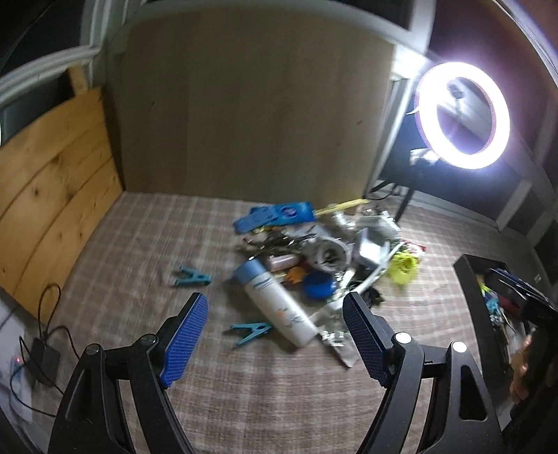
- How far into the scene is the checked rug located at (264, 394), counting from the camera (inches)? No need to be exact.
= 8
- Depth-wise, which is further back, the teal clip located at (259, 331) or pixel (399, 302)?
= pixel (399, 302)
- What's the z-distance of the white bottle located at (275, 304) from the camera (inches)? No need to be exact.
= 11
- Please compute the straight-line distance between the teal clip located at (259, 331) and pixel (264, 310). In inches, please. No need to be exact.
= 1
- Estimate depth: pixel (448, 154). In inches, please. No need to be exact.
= 14
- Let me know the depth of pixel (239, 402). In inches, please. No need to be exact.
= 8
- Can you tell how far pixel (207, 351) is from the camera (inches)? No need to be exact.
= 9
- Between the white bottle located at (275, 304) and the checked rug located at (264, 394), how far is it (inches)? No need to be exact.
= 5
